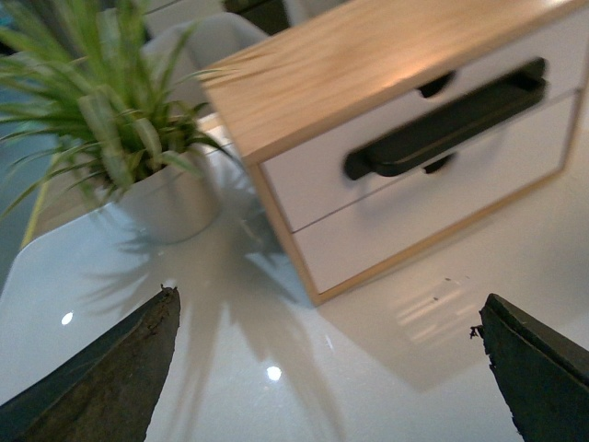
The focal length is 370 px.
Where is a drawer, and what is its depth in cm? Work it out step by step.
Pixel: (518, 152)
Edge pixels: (305, 263), (570, 125)
Apparent span = sqrt((570 - 305)^2 + (263 - 125)^2) = 299 px
Real span ≈ 33.0 cm
Distance from the camera = focal length * real span / apparent span = 370 * 33.0 / 299 = 40.8 cm
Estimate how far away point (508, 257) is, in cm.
39.6
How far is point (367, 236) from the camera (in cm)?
38.0
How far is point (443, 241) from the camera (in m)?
0.435
